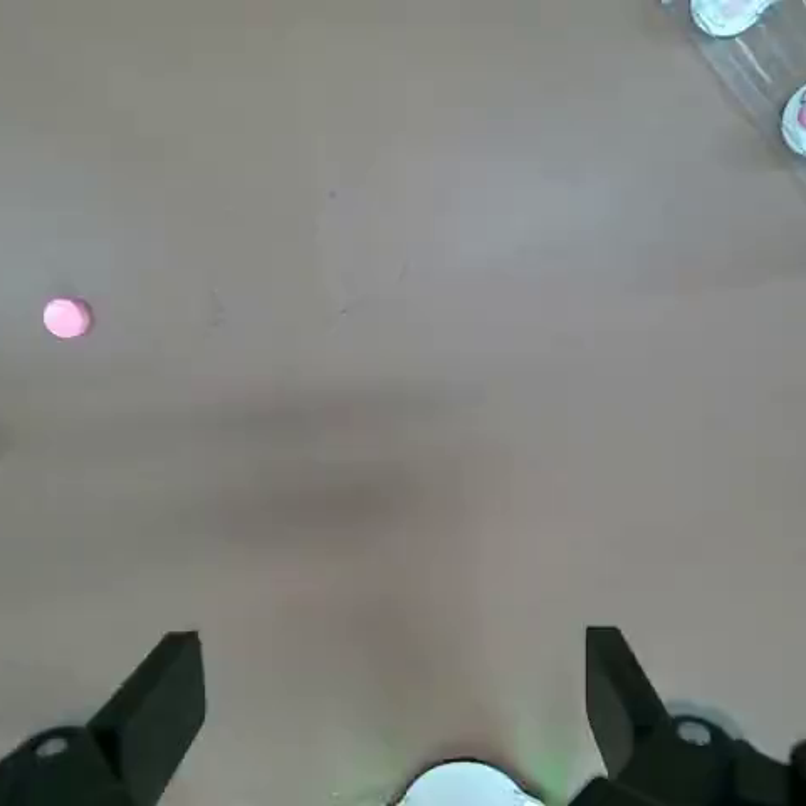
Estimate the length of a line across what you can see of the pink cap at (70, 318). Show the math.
Physical span ≈ 4.6 cm
Edges: (44, 318), (91, 318)
Span in the image = 91 − 44 = 47 px
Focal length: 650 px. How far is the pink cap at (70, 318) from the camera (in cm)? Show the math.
Depth = focal length × physical span / span in the image = 650 × 4.6 / 47 = 63.6 cm
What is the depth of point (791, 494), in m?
0.671
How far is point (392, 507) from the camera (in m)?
0.687
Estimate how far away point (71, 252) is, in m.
0.648
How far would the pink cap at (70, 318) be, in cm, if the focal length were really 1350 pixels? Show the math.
Depth = focal length × physical span / span in the image = 1350 × 4.6 / 47 = 132.1 cm
